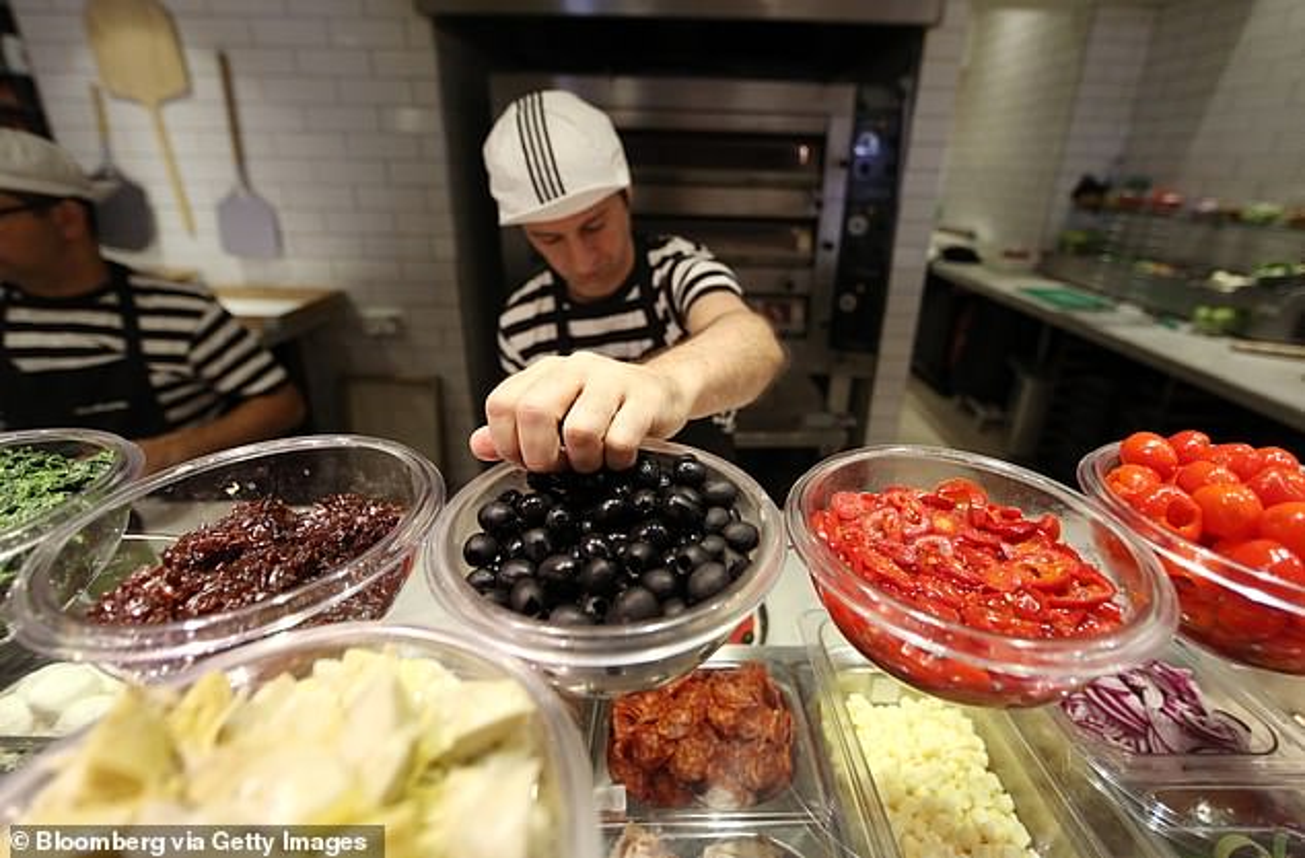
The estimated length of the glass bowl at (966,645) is 26.5 centimeters.
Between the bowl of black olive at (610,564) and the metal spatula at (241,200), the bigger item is the metal spatula.
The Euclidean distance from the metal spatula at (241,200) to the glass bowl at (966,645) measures 212.2 centimeters.
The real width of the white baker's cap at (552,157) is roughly 19.8 centimeters.
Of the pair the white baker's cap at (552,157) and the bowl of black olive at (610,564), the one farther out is the white baker's cap.
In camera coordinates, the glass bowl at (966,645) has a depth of 47.4 centimeters.
